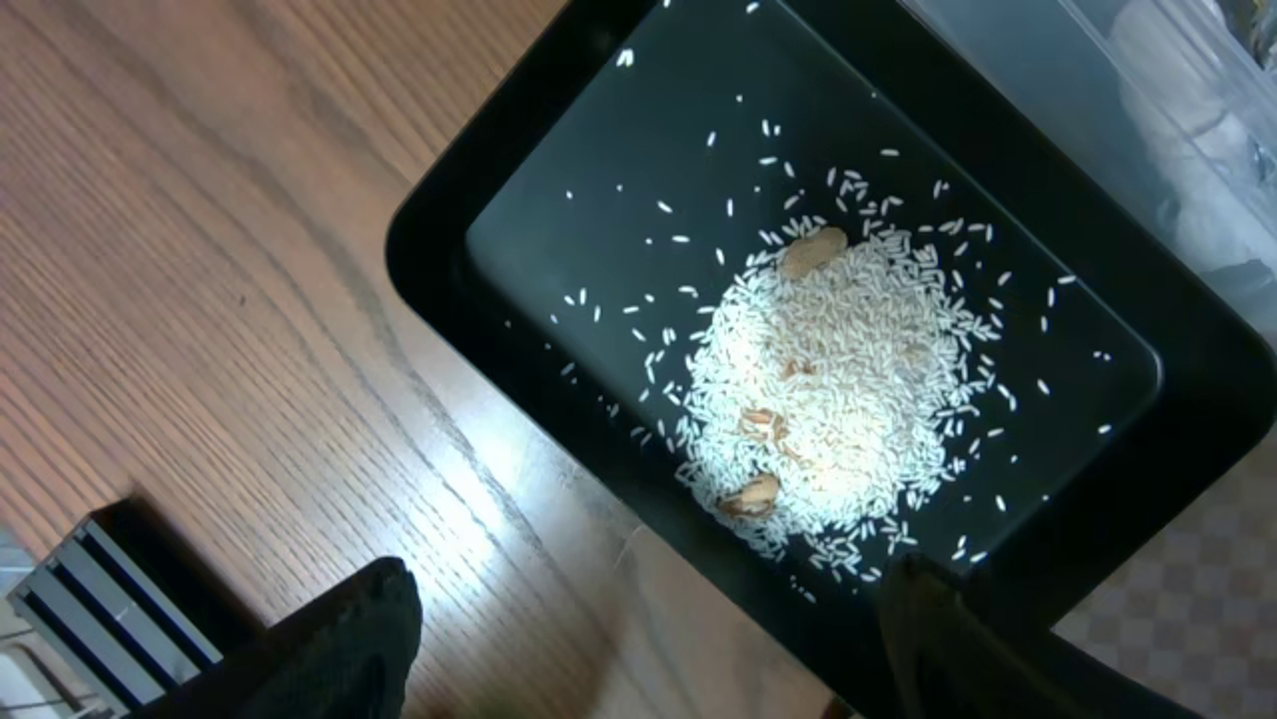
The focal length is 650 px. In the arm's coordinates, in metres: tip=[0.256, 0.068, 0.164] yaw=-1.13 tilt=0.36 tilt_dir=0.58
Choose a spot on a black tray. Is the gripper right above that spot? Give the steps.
Black tray: at (591, 132)
Where the gripper would land: (664, 402)
Error right in the image ≈ -0.030 m
Error up in the image ≈ 0.108 m
Image right, in the arm's axes = (cos(yaw), sin(yaw)) = (cos(-1.13), sin(-1.13)) = (0.427, -0.904)
Image up, in the arm's axes = (-sin(yaw), cos(yaw)) = (0.904, 0.427)
Move = error right × image right + error up × image up = -0.030 × (0.427, -0.904) + 0.108 × (0.904, 0.427) = (0.085, 0.073) m
New position = tip + move = (0.256, 0.068) + (0.085, 0.073) = (0.341, 0.141) m
Distance to move = √(0.085² + 0.073²) = 0.112 m
Lined up (within 0.02 m)? 0.112 ≥ 0.02, so no
